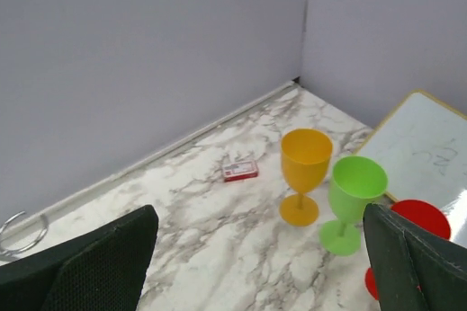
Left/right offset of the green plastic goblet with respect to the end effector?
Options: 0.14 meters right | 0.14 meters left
0.14 meters right
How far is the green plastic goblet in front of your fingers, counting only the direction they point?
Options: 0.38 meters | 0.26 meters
0.26 meters
